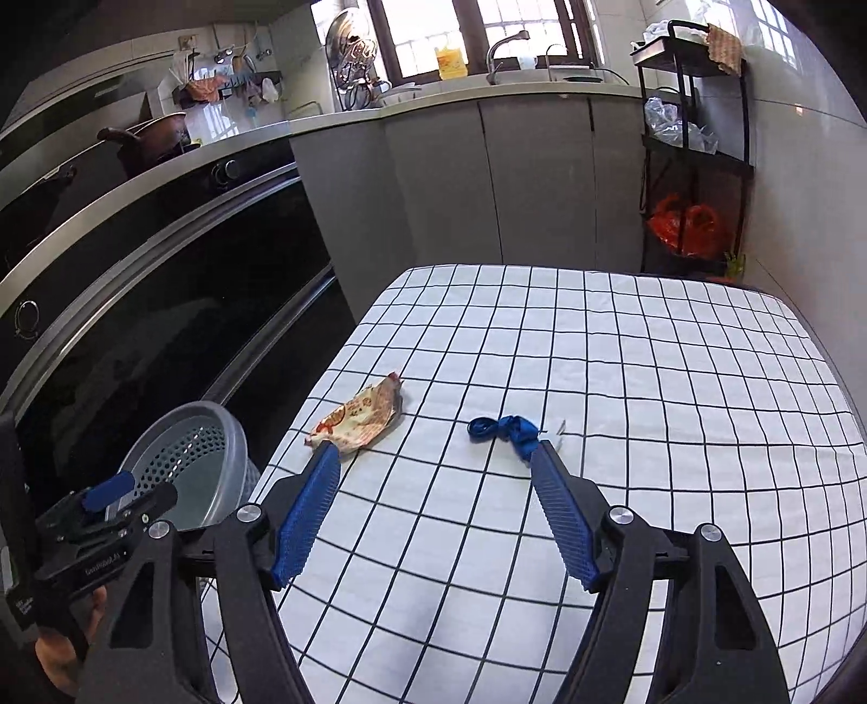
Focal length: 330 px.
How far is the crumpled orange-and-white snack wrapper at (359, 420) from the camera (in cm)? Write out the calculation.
Physical size ≈ 4.8 cm
Opposite edges: (346, 401), (375, 442)
Size in the image = sqrt((375 - 346)^2 + (442 - 401)^2) = 50 px
Depth = focal length * physical size / size in the image = 330 * 4.8 / 50 = 31.7 cm
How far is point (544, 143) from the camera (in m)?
0.84
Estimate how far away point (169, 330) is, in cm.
43.3
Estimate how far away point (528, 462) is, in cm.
25.4
